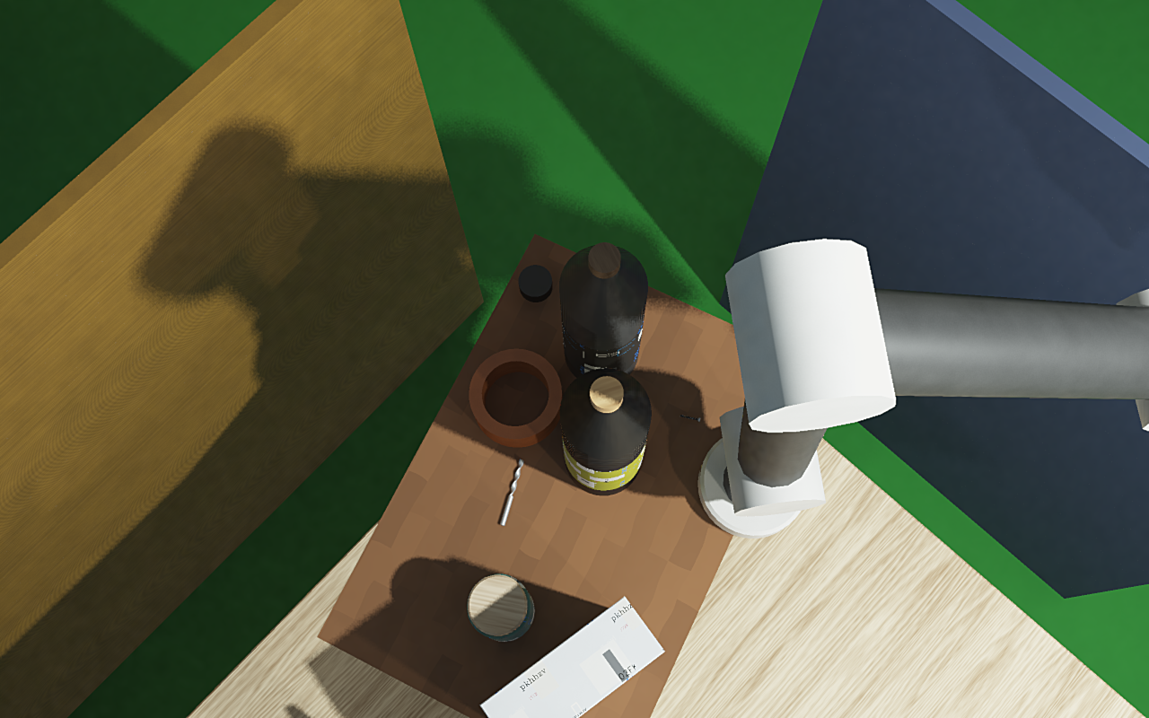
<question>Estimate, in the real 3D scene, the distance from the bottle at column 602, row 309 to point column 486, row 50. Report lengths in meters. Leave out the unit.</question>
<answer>1.50</answer>
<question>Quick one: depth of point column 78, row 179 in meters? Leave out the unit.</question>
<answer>1.10</answer>
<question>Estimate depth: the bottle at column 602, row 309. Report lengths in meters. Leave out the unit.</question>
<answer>1.10</answer>
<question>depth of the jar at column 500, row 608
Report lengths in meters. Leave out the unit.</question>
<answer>1.16</answer>
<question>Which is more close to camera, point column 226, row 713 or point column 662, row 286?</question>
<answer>point column 226, row 713</answer>
